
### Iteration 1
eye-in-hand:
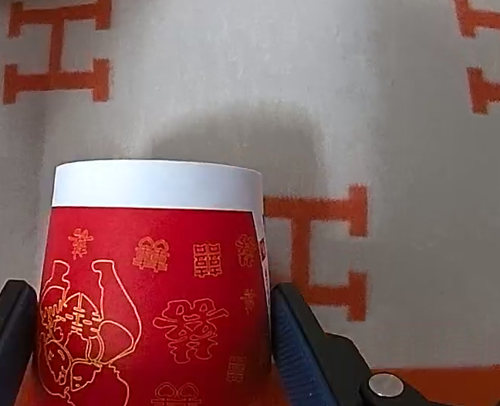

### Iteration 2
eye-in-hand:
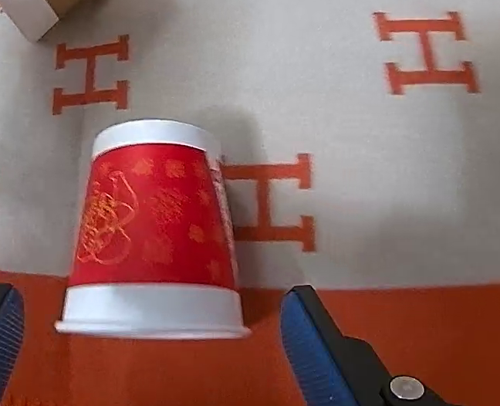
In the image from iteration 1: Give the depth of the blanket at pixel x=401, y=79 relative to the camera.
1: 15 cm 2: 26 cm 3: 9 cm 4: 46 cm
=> 1
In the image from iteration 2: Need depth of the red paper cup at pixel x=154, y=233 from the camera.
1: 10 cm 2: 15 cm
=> 2
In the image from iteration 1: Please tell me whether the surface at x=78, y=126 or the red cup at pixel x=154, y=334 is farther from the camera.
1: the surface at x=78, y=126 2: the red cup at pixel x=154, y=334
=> 1
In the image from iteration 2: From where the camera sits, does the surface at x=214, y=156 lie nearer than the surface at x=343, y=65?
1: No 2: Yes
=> 2
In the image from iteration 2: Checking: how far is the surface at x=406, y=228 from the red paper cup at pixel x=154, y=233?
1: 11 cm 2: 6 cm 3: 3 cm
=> 1
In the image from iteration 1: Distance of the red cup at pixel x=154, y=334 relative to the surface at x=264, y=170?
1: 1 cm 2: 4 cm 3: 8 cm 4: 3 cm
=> 3
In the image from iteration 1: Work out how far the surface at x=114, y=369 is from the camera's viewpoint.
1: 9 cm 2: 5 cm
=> 1
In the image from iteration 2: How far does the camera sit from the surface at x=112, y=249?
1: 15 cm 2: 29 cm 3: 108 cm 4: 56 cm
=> 1
